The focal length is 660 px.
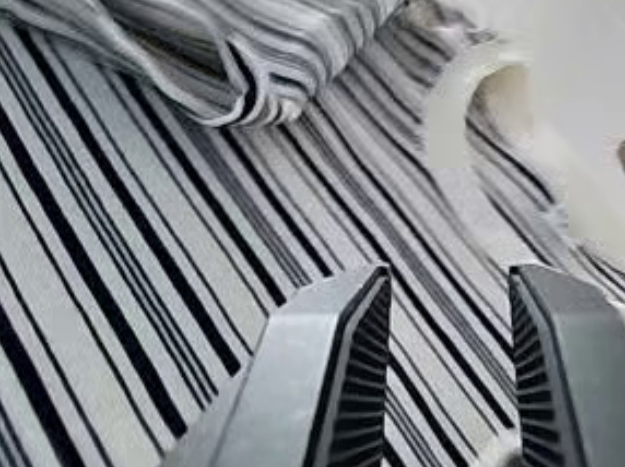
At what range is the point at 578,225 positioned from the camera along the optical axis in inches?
9.53

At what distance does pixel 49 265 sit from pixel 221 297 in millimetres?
39

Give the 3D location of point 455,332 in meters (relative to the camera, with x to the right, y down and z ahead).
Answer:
(0.042, 0.029, 0.191)

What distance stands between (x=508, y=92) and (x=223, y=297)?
0.525ft

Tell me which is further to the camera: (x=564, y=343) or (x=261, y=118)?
(x=261, y=118)

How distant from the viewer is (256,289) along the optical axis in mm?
184

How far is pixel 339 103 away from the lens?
0.246m

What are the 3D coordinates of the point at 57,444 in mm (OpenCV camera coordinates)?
(-49, 42, 146)

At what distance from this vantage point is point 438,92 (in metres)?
0.267

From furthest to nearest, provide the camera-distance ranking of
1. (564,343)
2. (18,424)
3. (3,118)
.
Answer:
1. (3,118)
2. (18,424)
3. (564,343)

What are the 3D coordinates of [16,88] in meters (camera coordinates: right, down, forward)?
(-0.080, -0.040, 0.208)

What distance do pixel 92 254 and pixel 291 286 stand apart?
0.159 ft

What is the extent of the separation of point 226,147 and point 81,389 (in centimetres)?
8.7

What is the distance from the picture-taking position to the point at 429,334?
0.187 m

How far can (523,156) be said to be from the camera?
260 millimetres

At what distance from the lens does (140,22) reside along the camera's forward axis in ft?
0.730

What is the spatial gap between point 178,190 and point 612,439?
0.519 ft

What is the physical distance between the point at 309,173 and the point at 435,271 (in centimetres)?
5.2

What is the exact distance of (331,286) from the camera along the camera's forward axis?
0.291ft

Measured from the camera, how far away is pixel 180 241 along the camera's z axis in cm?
18.8

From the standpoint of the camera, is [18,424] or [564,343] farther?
[18,424]

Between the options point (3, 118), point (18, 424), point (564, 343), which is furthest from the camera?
point (3, 118)

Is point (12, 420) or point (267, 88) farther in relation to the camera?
point (267, 88)
